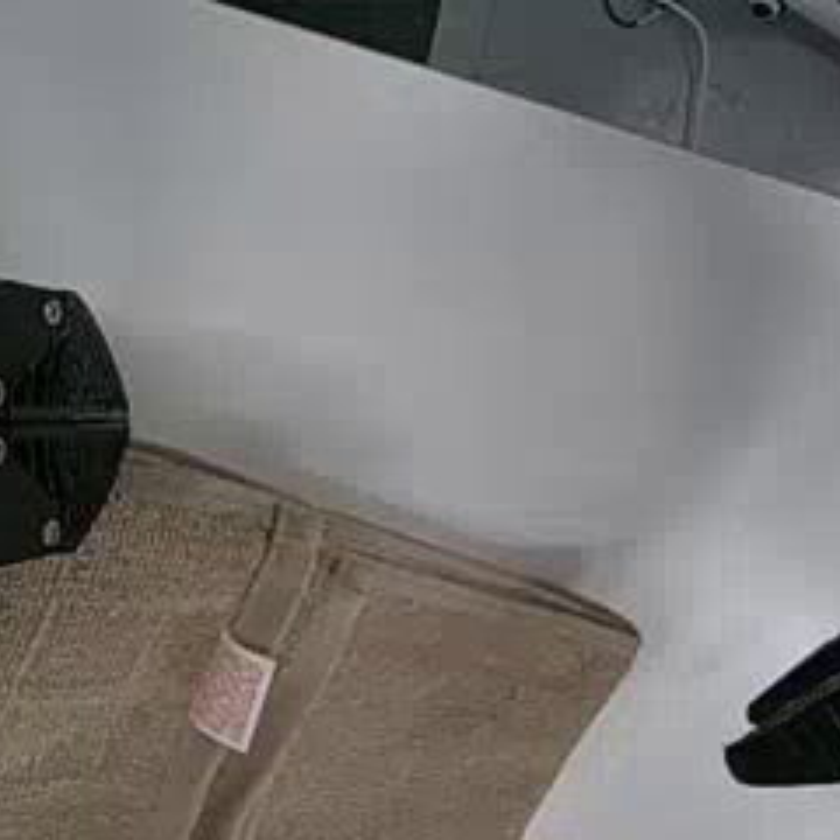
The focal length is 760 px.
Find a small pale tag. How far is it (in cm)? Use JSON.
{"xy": [232, 687], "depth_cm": 26.0}
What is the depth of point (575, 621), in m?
0.33
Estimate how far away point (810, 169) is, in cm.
151.2
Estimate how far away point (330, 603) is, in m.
0.27
